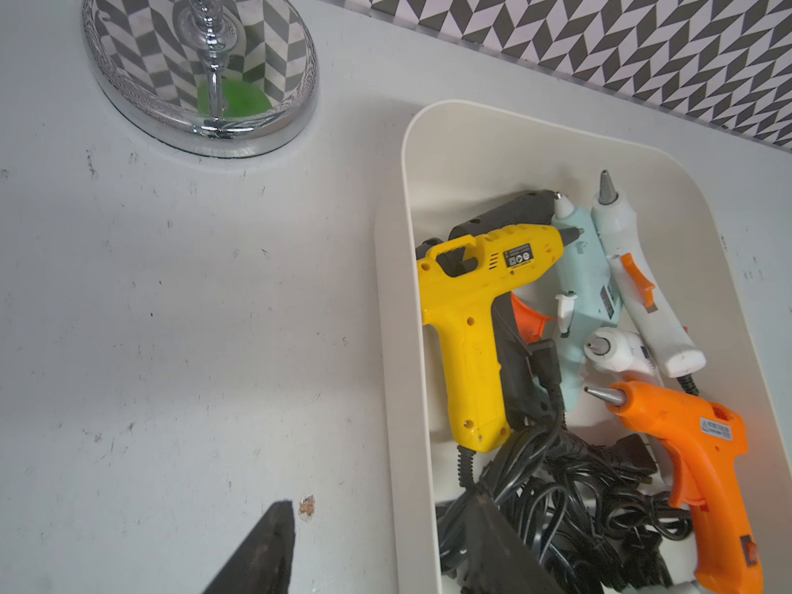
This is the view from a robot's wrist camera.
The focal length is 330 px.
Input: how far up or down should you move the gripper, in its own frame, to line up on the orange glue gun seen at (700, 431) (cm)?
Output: Go 6.6 cm down.
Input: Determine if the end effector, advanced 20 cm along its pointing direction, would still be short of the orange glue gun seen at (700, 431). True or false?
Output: false
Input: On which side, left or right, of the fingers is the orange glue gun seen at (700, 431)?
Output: Looks like right.
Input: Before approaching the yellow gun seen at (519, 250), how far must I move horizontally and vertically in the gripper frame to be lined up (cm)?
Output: You'd move 11.0 cm to the right and 2.1 cm up.
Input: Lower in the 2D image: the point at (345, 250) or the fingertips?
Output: In the 2D image, the fingertips appear lower than the point at (345, 250).
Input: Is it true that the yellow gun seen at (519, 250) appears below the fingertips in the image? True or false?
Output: False.
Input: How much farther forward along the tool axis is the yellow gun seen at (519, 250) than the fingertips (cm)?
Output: 14.4 cm along the approach axis.
